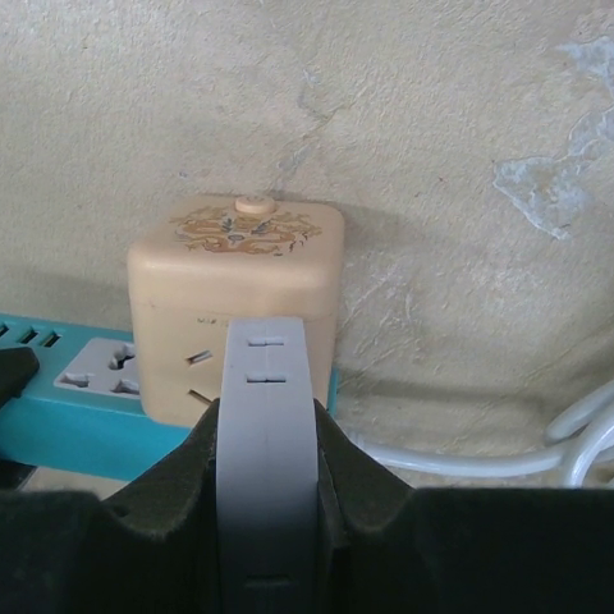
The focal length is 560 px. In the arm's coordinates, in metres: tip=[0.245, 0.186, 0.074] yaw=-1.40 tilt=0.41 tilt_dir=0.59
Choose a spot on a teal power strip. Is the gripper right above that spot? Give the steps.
Teal power strip: pixel (82, 431)
Spot straight below the gripper: (300, 311)
Error right in the picture ≈ -0.067 m
Error up in the picture ≈ -0.027 m
Picture right, in the arm's axes = (cos(yaw), sin(yaw)) = (cos(-1.40), sin(-1.40)) = (0.170, -0.985)
Picture up, in the arm's axes = (-sin(yaw), cos(yaw)) = (0.985, 0.170)
Move = error right * picture right + error up * picture up = -0.067 * (0.170, -0.985) + (-0.027) * (0.985, 0.170) = (-0.038, 0.061) m
New position = tip + move = (0.245, 0.186) + (-0.038, 0.061) = (0.207, 0.247) m
Distance to move = sqrt((-0.038)^2 + 0.061^2) = 0.072 m
Lined up (within 0.02 m)? 0.072 >= 0.02, so no
